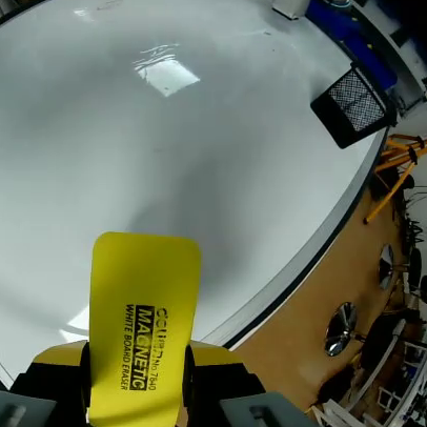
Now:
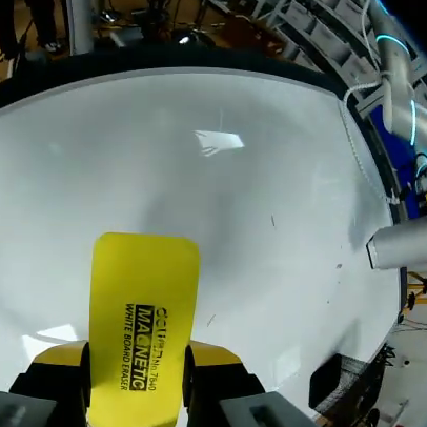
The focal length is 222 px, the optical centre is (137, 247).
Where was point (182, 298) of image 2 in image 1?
moved
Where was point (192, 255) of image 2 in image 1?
moved
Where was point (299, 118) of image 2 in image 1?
out of view
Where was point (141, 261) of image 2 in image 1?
moved
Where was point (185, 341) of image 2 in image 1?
on the gripper
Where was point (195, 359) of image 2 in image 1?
on the gripper
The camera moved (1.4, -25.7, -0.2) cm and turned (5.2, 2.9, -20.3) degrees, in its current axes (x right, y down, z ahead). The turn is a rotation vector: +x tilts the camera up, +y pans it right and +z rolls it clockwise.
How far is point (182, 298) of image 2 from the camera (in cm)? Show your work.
Match in image 1: it moved, so can't triangulate
Depth by eye ≈ 9.8 cm
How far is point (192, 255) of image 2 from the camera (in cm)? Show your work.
Match in image 1: it moved, so can't triangulate
Depth by eye ≈ 9.9 cm
